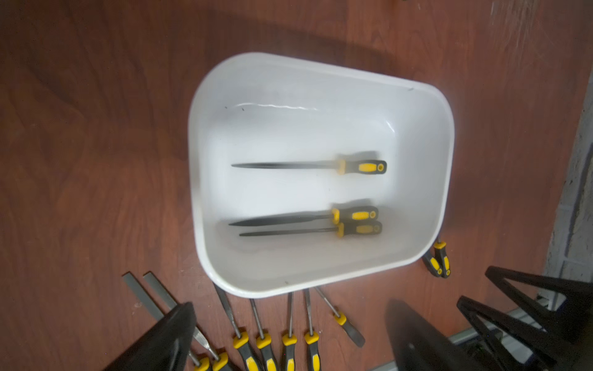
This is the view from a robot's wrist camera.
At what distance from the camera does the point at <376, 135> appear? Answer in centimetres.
25.2 centimetres

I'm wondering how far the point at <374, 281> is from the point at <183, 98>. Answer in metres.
0.313 metres

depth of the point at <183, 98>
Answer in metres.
0.181 metres

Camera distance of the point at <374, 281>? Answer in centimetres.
29.8 centimetres

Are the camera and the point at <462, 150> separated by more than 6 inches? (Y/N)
Y

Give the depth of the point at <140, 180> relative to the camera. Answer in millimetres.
179 millimetres

